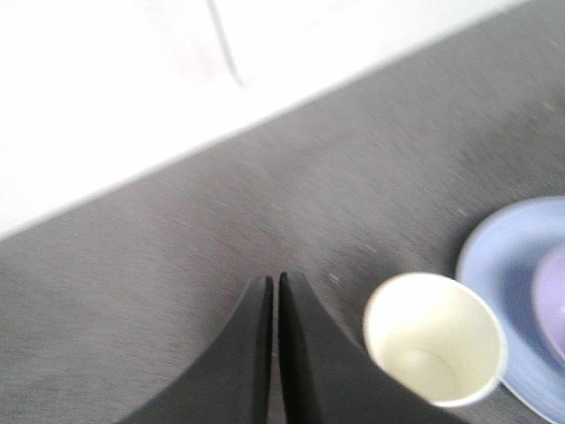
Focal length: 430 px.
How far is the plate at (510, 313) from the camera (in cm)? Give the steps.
True size ≈ 17.1 cm
Edges: (510, 206), (510, 390)
Size in the image = 390 - 206 = 184 px
Depth = focal length × true size / size in the image = 430 × 17.1 / 184 = 40.0 cm
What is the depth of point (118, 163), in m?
0.60
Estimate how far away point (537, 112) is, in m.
0.55
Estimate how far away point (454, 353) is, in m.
0.34
